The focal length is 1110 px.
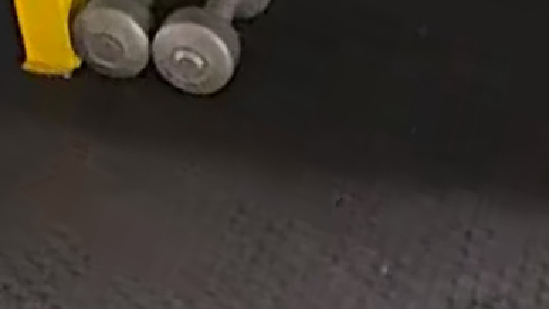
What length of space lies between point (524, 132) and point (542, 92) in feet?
0.144

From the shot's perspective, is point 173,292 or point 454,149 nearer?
point 173,292

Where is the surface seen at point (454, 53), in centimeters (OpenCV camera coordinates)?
(18.4, -10.4, 113.0)

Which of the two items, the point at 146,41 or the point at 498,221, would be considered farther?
the point at 146,41

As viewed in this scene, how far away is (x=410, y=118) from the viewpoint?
114.7 centimetres

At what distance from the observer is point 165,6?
1261mm

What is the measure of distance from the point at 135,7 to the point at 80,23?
0.210 feet

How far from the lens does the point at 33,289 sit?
104.1 cm

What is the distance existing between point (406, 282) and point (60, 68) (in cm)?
49.3

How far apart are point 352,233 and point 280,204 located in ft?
0.295

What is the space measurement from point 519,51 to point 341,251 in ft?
0.903

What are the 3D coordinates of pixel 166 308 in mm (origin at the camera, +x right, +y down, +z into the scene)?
(-99, 142, 1023)

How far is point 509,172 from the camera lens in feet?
3.696

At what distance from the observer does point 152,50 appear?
3.979 feet

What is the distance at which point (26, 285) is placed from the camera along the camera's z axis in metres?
1.046

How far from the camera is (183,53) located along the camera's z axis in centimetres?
121.5

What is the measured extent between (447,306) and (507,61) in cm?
27.1

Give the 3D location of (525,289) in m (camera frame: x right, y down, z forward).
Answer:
(0.231, 0.124, 1.012)

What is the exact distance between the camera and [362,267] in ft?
3.382

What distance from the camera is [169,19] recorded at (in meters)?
1.223
